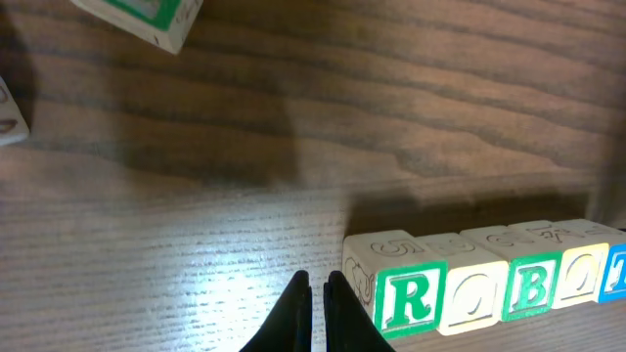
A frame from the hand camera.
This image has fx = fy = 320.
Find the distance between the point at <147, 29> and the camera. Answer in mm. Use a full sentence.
Relative to the camera, the point at <147, 29> sits at a depth of 79 millimeters.

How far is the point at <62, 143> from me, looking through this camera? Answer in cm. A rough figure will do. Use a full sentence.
In camera coordinates, the point at <62, 143> has a depth of 10 centimeters.

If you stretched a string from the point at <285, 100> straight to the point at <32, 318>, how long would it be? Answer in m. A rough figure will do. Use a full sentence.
A straight line from the point at <285, 100> to the point at <32, 318> would be 0.11 meters long.

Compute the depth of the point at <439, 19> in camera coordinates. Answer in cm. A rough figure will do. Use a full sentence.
The distance from the camera to the point at <439, 19> is 13 centimeters.

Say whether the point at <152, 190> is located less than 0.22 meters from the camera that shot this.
Yes

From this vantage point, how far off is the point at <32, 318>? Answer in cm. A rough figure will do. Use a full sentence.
Measured from the camera, the point at <32, 318> is 11 centimeters away.

